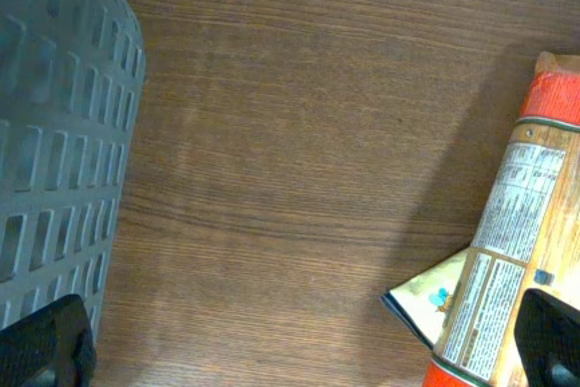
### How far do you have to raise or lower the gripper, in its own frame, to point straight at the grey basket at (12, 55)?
Up 3.7 cm.

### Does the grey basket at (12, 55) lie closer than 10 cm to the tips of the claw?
No.

